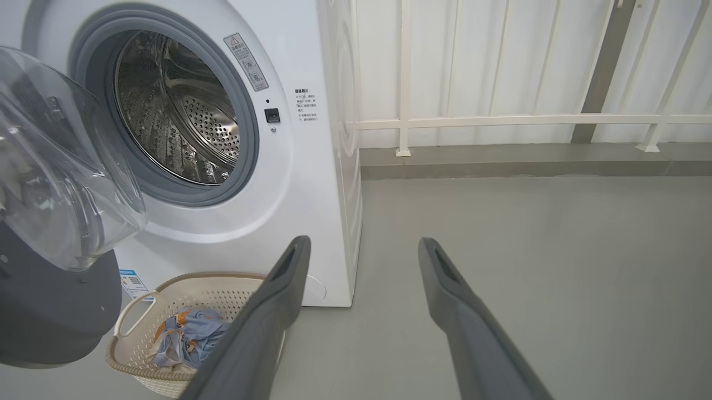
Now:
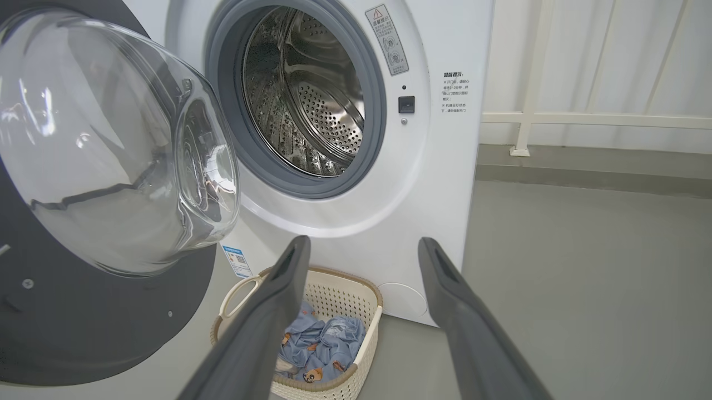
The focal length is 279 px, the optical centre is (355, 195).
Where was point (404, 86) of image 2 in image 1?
[267, 100]
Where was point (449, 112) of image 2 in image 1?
[305, 121]
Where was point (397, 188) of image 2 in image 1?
[278, 187]
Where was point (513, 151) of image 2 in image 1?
[397, 152]
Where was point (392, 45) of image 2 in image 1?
[251, 67]
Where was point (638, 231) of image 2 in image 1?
[490, 207]
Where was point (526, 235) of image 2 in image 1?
[409, 220]
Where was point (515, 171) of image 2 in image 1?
[401, 168]
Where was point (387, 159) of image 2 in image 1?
[266, 163]
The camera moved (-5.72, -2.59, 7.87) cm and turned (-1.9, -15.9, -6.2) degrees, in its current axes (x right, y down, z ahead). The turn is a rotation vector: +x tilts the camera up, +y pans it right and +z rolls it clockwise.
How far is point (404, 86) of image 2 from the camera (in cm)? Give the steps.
Same point in image 1: (267, 100)
Lens distortion: small
Corrected for the turn = (267, 100) rotated by (1.9, 15.9, 6.2) degrees = (357, 89)
Parallax in x = 357 - 404 = -47 px
Pixels from centre = 357 - 355 = 2 px
Depth = (focal length · move right - pixels from centre · move ahead) / parallax = (279 · (-5.72) - 2 · 7.87) / (-47) = (-1595.88 - 15.74) / (-47) = -1611.62 / (-47) = 34.3 cm
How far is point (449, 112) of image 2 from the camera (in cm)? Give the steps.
Same point in image 1: (305, 121)
Lens distortion: small
Corrected for the turn = (305, 121) rotated by (1.9, 15.9, 6.2) degrees = (392, 111)
Parallax in x = 392 - 449 = -57 px
Pixels from centre = 392 - 355 = 37 px
Depth = (focal length · move right - pixels from centre · move ahead) / parallax = (279 · (-5.72) - 37 · 7.87) / (-57) = (-1595.88 - 291.19) / (-57) = -1887.07 / (-57) = 33.1 cm
